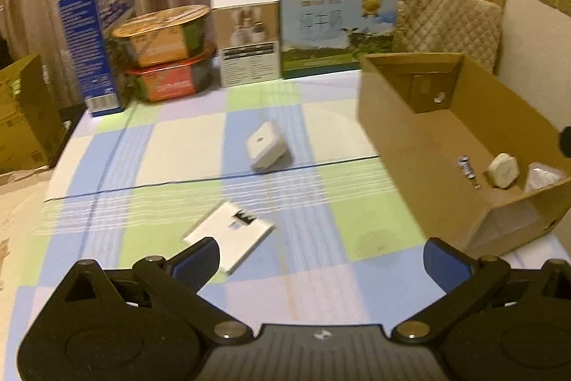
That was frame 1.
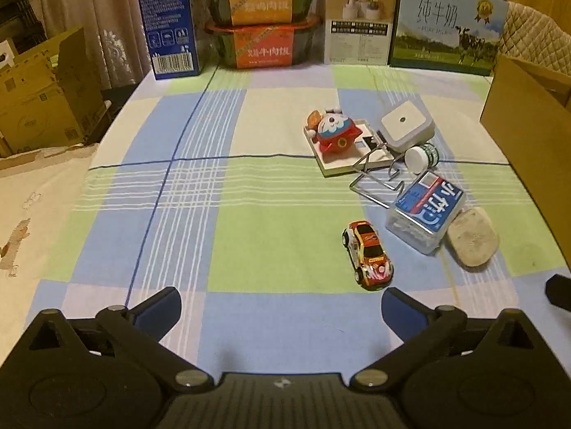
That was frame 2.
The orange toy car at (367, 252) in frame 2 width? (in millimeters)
29
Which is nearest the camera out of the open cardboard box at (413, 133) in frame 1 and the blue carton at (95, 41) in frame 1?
open cardboard box
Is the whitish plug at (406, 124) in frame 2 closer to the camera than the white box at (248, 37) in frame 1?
Yes
